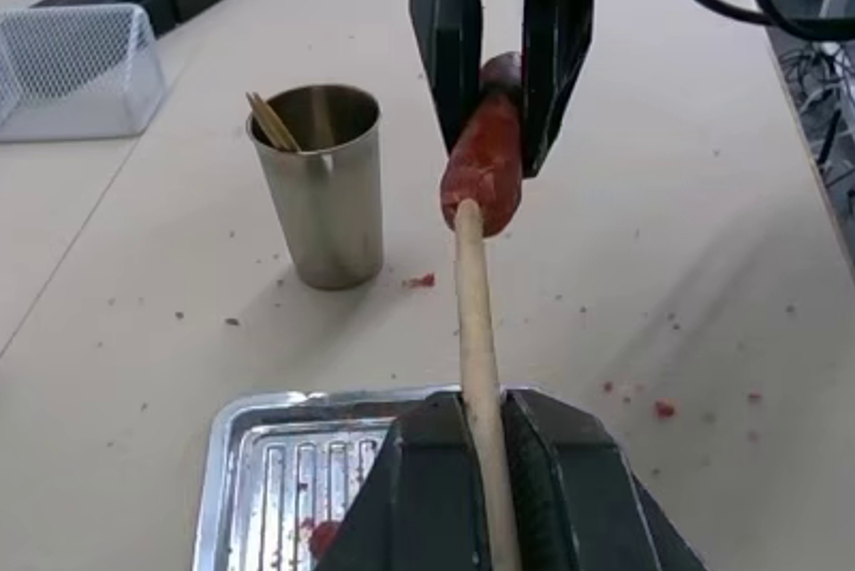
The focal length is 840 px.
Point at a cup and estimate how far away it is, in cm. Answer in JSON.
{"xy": [321, 180], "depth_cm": 36.4}
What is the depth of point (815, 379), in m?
0.34
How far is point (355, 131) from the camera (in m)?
0.39
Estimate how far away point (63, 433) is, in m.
0.36
